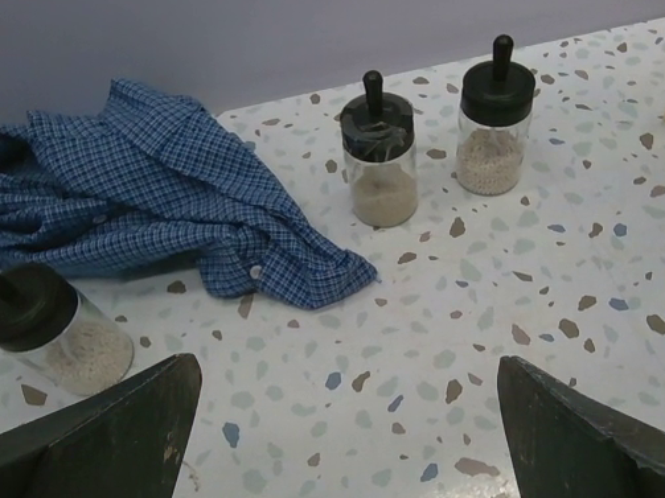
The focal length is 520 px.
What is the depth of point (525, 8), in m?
0.623
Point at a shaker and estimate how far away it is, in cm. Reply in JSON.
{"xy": [28, 311], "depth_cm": 35.4}
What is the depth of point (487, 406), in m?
0.394
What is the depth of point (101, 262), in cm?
44.6
